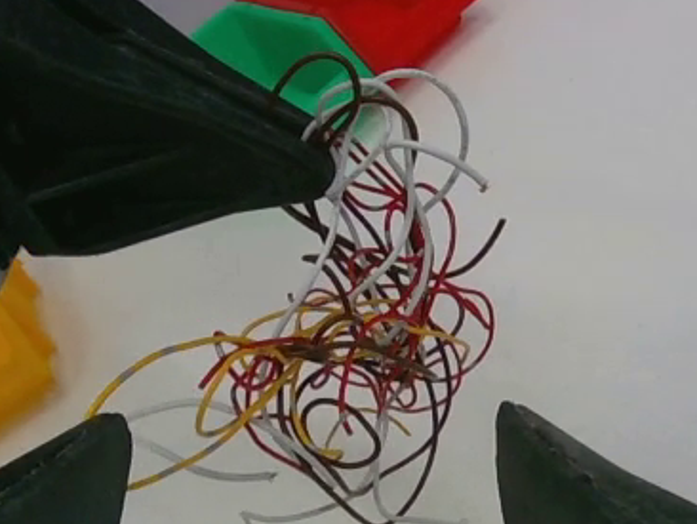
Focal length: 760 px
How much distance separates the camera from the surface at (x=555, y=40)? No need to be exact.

~58 centimeters

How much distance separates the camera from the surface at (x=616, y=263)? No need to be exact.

~41 centimeters

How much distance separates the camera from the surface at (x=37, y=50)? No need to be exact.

~17 centimeters

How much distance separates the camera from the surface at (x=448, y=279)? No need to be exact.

~45 centimeters

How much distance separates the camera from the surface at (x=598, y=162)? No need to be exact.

~47 centimeters

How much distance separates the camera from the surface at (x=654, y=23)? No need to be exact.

~54 centimeters

